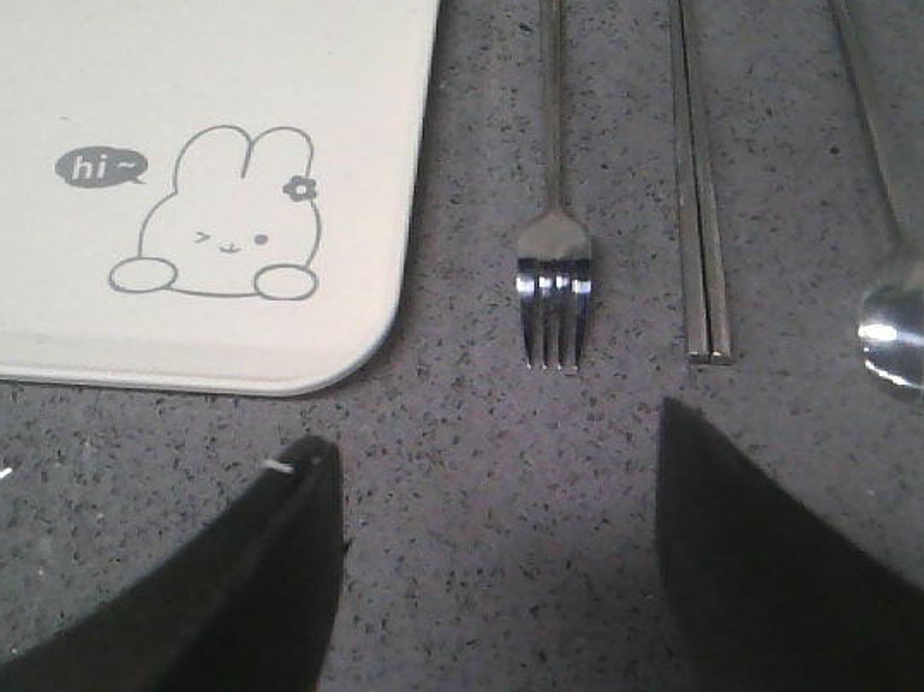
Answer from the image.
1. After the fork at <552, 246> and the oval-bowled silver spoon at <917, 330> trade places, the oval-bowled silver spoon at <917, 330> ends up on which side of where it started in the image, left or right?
left
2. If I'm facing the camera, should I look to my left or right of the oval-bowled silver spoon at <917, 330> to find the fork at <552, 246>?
right
